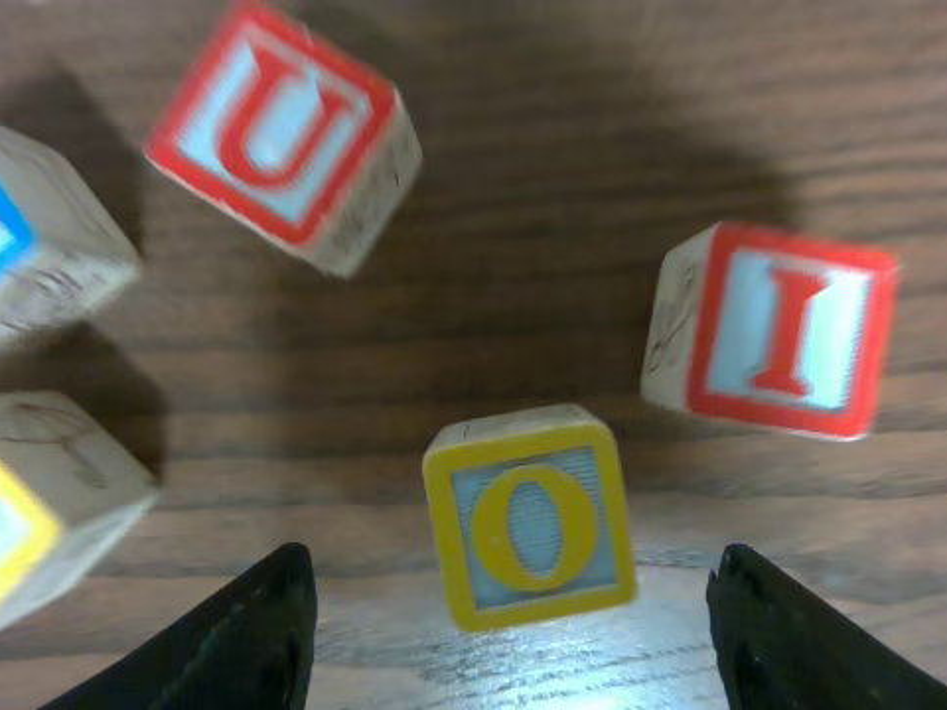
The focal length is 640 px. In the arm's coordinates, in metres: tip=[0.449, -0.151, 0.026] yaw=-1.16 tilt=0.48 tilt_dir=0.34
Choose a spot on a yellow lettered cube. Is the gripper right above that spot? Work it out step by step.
Yellow lettered cube: at (523, 470)
Spot straight below the gripper: (501, 576)
Offset right in the picture ~ 0.004 m
Offset up in the picture ~ 0.016 m
Picture right, in the arm's axes = (cos(yaw), sin(yaw)) = (cos(-1.16), sin(-1.16)) = (0.399, -0.917)
Picture up, in the arm's axes = (-sin(yaw), cos(yaw)) = (0.917, 0.399)
Move = offset right * picture right + offset up * picture up = 0.004 * (0.399, -0.917) + 0.016 * (0.917, 0.399) = (0.016, 0.003) m
Target = tip + move = (0.449, -0.151) + (0.016, 0.003) = (0.465, -0.148) m
Distance to move = sqrt(0.016**2 + 0.003**2) = 0.016 m
Lined up (within 0.02 m)? 0.016 < 0.02, so yes
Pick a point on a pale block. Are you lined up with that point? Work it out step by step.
Pale block: at (281, 139)
Spot straight below the gripper: (501, 576)
Offset right in the picture ~ -0.034 m
Offset up in the picture ~ 0.067 m
Picture right, in the arm's axes = (cos(yaw), sin(yaw)) = (cos(-1.16), sin(-1.16)) = (0.399, -0.917)
Picture up, in the arm's axes = (-sin(yaw), cos(yaw)) = (0.917, 0.399)
Move = offset right * picture right + offset up * picture up = -0.034 * (0.399, -0.917) + 0.067 * (0.917, 0.399) = (0.048, 0.058) m
Target = tip + move = (0.449, -0.151) + (0.048, 0.058) = (0.497, -0.093) m
Distance to move = sqrt(0.048**2 + 0.058**2) = 0.075 m
Lined up (within 0.02 m)? 0.075 >= 0.02, so no
